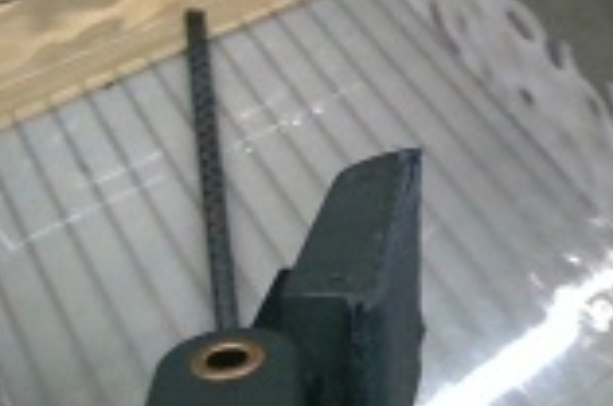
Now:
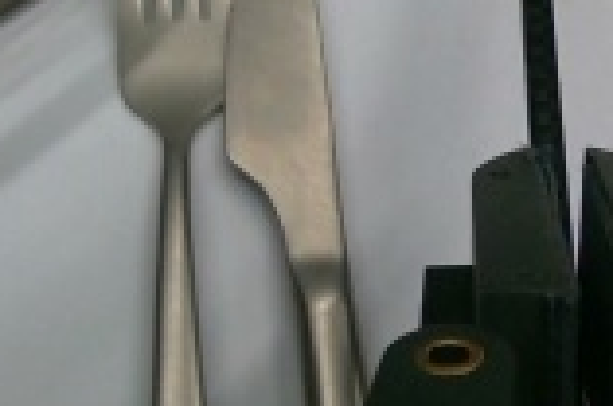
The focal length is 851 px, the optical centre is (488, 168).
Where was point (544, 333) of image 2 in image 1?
on the gripper
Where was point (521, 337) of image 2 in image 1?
on the gripper
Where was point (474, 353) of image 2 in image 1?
on the gripper
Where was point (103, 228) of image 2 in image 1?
out of view
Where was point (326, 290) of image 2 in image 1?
out of view
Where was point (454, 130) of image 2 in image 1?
out of view
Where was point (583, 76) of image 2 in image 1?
out of view
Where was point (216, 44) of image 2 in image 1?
out of view
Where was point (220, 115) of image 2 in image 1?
out of view
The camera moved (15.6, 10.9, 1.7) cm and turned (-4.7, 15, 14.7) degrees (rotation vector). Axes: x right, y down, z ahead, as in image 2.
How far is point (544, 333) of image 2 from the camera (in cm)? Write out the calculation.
In image 1: it moves with the camera, so can't triangulate
Depth: about 7.7 cm
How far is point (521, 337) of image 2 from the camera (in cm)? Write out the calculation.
In image 1: it moves with the camera, so can't triangulate
Depth: about 7.7 cm
